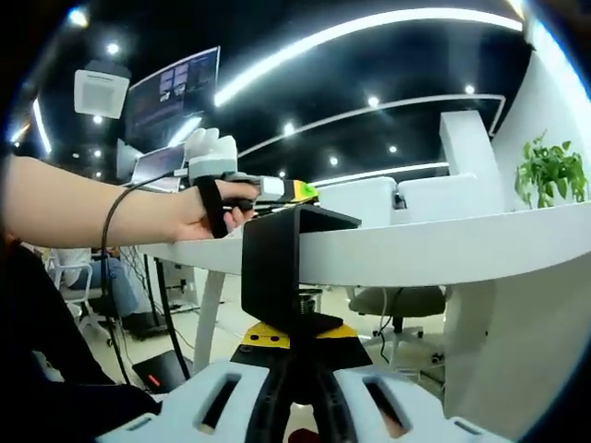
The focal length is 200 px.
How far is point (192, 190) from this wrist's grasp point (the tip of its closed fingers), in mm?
177

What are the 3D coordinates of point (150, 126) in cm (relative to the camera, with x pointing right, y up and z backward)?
(-73.7, 45.1, -61.9)

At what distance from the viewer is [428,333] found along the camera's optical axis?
100.6 cm

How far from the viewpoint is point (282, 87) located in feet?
7.942

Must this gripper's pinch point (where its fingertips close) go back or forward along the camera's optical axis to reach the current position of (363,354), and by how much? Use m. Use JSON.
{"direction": "back", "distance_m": 0.064}

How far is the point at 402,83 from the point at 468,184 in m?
2.526

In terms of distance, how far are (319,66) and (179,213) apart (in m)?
2.832

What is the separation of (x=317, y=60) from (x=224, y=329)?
3251mm

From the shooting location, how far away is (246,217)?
0.794 ft

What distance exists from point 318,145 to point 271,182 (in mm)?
4163

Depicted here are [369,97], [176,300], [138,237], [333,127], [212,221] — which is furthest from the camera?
[333,127]

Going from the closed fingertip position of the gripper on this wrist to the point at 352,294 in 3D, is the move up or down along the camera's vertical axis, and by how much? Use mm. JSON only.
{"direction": "down", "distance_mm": 348}

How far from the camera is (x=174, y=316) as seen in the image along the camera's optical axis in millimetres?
1494

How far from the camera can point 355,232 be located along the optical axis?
7.7cm

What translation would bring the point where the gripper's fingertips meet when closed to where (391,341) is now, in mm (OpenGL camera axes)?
(468, -613, -744)

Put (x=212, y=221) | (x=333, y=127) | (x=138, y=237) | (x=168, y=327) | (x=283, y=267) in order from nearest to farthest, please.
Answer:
1. (x=283, y=267)
2. (x=138, y=237)
3. (x=212, y=221)
4. (x=168, y=327)
5. (x=333, y=127)

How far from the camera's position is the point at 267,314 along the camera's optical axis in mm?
82

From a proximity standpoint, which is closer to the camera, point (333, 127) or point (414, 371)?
point (414, 371)

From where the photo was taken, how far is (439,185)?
0.734 metres

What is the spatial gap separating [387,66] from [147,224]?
304.1cm

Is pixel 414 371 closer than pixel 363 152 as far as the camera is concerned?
Yes

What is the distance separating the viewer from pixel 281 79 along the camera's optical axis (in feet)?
7.432

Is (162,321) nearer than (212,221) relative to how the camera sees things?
No

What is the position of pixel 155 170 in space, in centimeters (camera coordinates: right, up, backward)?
(-63.7, 22.0, -62.7)

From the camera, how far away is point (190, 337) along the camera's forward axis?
1.159m

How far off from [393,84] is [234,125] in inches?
114.32

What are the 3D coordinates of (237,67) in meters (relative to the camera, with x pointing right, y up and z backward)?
(-0.890, 2.025, -1.847)
